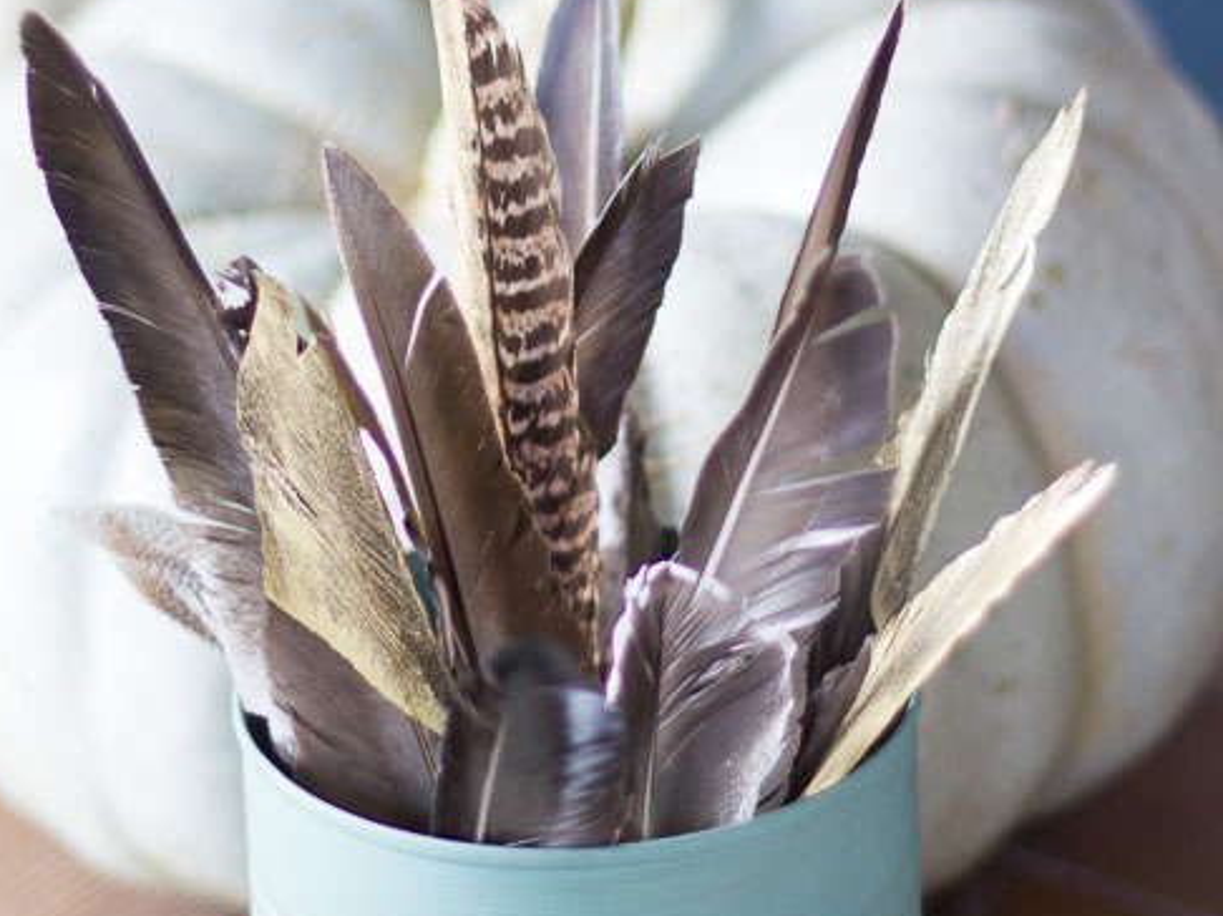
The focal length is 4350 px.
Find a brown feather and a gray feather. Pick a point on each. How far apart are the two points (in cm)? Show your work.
Brown feather: pixel (444, 436), depth ≈ 64.8 cm
Gray feather: pixel (154, 328), depth ≈ 65.8 cm
Difference across the image ≈ 4.6 cm
Depth difference = 65.8 - 64.8 = 1.0 cm
Total distance = √(difference across the image² + depth difference²) = √(4.6² + 1.0²) = 4.7 cm
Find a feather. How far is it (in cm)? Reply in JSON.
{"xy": [507, 230], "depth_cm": 62.8}
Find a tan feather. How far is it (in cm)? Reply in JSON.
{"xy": [330, 514], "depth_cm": 64.5}
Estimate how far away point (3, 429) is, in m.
0.834
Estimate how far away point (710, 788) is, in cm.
65.9
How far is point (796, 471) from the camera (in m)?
0.660
